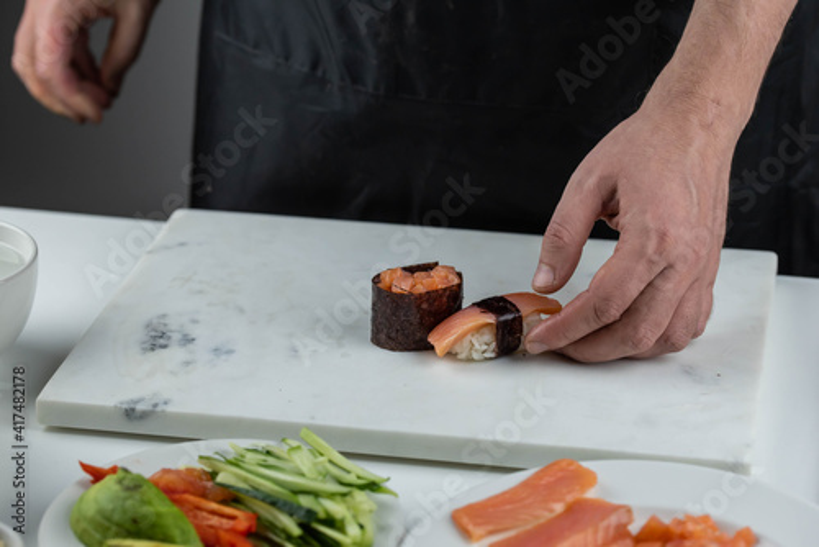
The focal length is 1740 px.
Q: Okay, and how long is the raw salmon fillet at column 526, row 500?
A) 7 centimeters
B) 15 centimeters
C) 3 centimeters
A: A)
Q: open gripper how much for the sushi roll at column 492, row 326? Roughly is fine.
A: 3 centimeters
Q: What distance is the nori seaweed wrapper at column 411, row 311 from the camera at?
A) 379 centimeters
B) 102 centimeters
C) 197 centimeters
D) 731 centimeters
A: B)
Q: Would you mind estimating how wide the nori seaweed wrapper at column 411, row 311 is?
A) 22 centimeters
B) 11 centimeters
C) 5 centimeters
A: C)
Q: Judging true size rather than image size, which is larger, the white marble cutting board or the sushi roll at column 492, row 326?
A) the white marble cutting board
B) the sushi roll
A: A)
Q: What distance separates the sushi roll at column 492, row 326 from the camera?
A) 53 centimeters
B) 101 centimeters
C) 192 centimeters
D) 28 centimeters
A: B)
